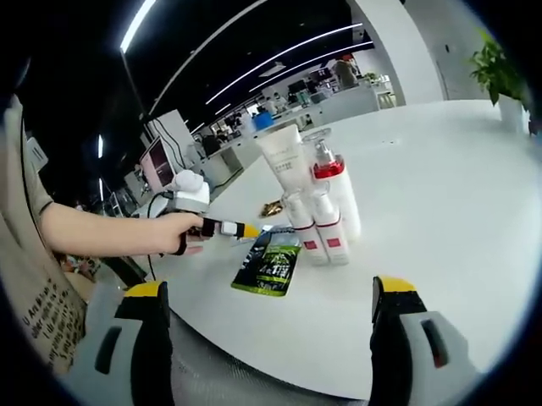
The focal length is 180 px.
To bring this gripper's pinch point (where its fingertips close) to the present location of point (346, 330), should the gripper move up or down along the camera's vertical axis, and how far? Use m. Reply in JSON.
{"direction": "down", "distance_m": 0.086}

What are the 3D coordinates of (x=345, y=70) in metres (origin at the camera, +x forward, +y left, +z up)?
(2.395, -1.399, 2.424)

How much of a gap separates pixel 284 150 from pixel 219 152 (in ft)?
11.935

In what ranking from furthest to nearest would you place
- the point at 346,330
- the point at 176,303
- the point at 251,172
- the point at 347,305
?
the point at 251,172
the point at 176,303
the point at 347,305
the point at 346,330

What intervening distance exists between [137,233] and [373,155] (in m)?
0.561

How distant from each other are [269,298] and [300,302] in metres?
0.049

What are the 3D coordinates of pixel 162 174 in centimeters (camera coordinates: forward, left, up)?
(68.2, 47.7, 12.2)

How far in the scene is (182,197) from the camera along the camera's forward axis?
0.275 meters

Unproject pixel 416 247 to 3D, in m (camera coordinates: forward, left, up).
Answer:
(0.174, -0.197, -0.061)

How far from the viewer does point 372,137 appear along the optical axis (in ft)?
1.745

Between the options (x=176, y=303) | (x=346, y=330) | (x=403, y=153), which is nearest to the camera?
(x=346, y=330)

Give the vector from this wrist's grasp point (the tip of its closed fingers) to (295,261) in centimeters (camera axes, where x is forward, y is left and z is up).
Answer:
(14.4, -3.0, -4.0)

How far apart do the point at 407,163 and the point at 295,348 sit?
42.5cm

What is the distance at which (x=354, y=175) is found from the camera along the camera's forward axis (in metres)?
0.396

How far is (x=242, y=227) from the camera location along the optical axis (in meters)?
0.327

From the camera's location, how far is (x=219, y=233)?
30.5 cm

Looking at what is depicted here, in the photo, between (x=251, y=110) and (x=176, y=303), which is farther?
(x=251, y=110)

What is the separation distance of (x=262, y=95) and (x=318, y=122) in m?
3.606

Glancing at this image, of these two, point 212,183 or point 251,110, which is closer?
point 212,183

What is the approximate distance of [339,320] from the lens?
16.0 cm

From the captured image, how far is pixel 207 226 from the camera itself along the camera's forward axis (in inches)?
11.48

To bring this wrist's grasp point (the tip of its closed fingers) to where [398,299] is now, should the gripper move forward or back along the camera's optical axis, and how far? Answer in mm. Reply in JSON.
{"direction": "back", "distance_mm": 69}

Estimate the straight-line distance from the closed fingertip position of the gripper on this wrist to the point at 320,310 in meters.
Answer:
0.109

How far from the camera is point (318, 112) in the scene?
2.105 meters

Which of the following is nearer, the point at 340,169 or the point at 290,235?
the point at 340,169

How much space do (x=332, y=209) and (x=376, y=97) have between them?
3.653 feet

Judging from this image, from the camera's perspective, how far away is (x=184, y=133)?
3668 millimetres
